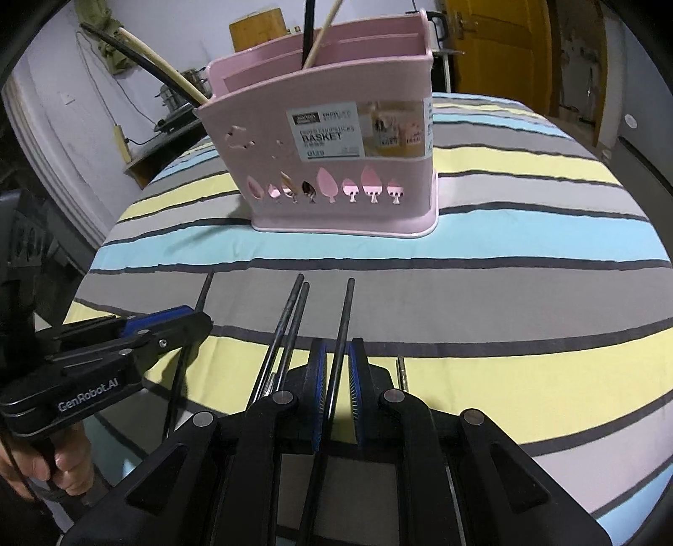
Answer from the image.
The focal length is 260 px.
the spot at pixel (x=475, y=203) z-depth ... 6.3 in
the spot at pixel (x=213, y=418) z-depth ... 2.6 in
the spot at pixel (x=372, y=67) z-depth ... 3.2 in
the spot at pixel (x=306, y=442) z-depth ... 2.6 in
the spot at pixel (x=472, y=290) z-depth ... 4.9 in
